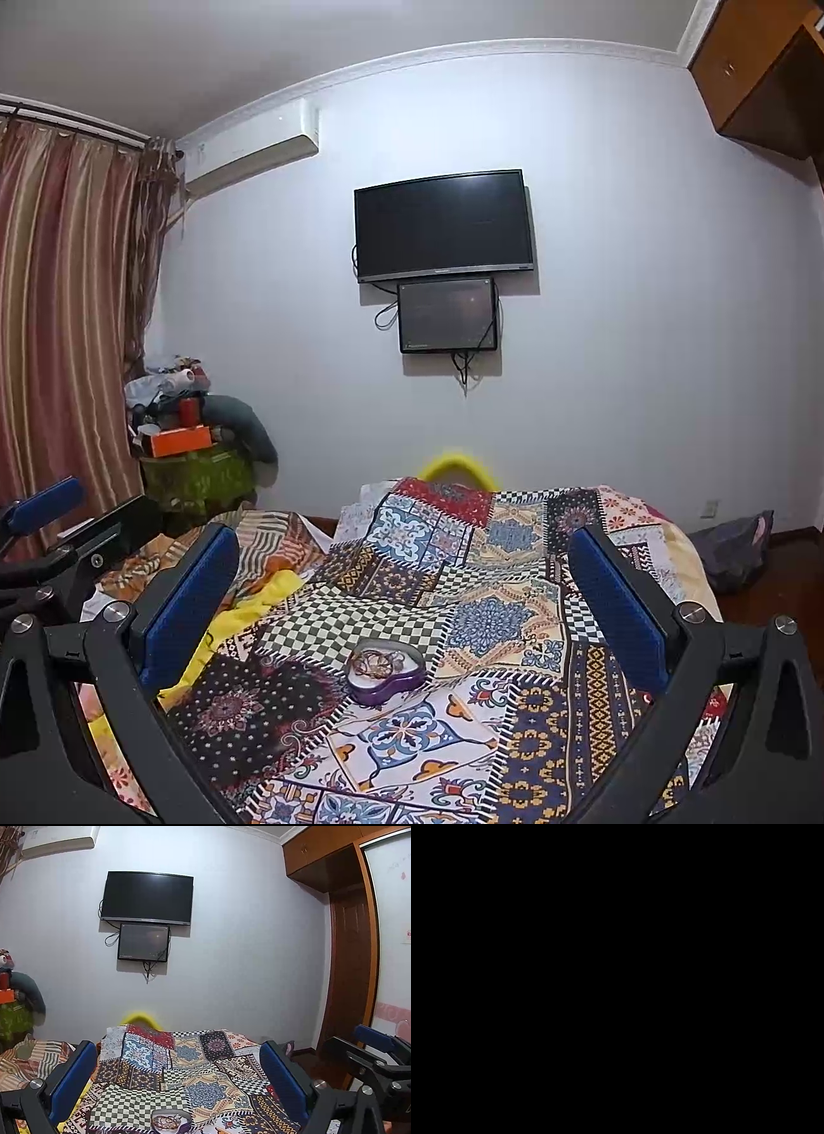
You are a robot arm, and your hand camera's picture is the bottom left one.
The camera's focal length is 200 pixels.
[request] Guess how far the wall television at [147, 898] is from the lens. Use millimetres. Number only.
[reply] 1447
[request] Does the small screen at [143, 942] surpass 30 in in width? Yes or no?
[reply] No.
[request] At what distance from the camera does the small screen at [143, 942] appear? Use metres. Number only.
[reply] 1.493
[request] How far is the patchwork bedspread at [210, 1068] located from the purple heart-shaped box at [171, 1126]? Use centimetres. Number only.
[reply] 33.3
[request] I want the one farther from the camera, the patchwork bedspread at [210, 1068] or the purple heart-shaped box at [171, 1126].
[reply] patchwork bedspread
